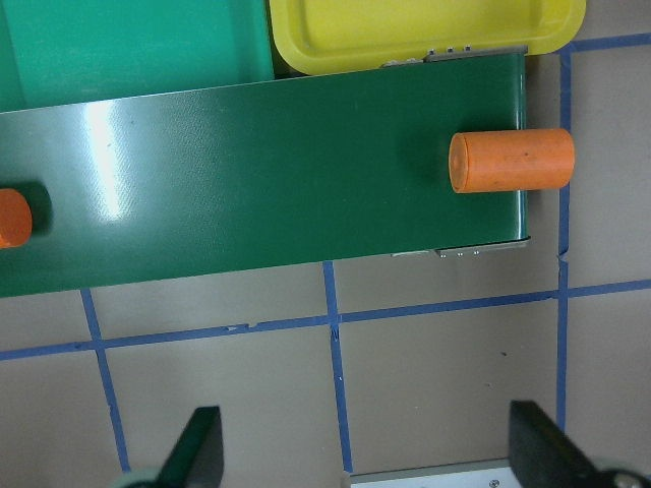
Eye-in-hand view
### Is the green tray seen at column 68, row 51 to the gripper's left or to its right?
The answer is left.

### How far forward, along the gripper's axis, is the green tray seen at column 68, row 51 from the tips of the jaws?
Approx. 28.5 centimeters.

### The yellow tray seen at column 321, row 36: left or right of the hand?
Left, judging by the image.

